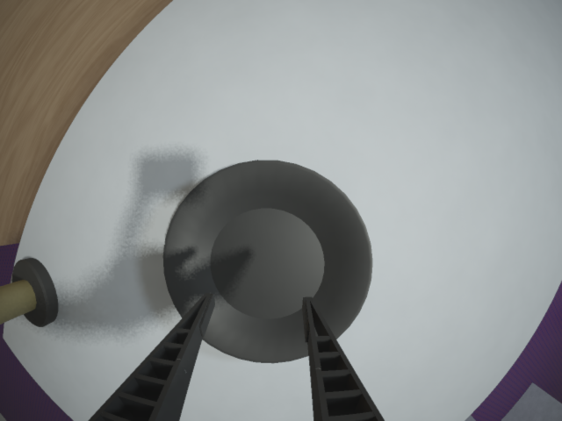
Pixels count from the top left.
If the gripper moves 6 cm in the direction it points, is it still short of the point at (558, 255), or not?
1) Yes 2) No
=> 1
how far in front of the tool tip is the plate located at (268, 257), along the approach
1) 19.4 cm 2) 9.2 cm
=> 2
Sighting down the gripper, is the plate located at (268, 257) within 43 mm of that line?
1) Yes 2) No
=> 1
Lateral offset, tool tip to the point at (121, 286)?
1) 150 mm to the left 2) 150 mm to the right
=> 1
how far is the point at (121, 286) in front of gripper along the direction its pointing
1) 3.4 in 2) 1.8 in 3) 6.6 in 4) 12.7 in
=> 1
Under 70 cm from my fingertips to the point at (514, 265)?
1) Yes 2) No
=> 1
